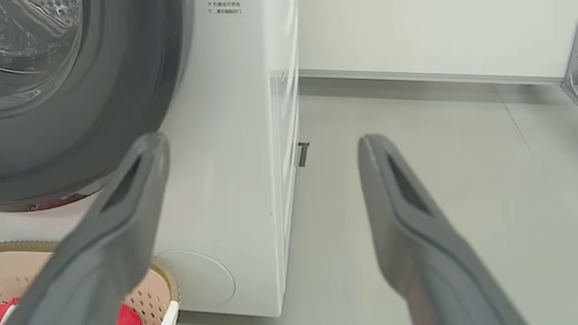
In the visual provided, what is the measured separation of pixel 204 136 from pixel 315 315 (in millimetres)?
326

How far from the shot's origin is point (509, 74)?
42.24 inches

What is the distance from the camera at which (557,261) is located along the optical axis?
0.744m

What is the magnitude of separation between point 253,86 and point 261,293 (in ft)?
0.930

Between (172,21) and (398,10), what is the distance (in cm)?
74.7

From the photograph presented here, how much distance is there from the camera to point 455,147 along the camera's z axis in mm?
1000

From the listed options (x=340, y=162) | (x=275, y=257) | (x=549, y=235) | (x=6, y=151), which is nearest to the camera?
(x=6, y=151)

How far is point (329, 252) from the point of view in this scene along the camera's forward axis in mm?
763

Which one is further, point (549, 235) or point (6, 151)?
point (549, 235)

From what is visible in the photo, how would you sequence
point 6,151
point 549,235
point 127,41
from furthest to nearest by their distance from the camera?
point 549,235 > point 6,151 > point 127,41

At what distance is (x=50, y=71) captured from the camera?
1.476ft

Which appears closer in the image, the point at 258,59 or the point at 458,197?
the point at 258,59

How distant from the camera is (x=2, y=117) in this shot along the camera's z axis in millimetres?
450

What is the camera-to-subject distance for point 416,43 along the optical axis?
3.443 ft

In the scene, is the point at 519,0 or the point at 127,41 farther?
the point at 519,0

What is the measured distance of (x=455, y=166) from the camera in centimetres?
94.8

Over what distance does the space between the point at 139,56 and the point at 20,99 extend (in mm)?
164

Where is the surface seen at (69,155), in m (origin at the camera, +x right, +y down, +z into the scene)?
(-0.206, -0.007, 0.435)

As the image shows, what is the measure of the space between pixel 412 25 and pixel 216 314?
0.712 m

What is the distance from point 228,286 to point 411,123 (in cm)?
64.4

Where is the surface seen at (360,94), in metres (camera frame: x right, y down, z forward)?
(0.172, -0.169, 1.199)

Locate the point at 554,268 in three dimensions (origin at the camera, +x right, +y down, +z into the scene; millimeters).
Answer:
(380, 152, 731)

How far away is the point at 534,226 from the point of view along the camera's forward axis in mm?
810
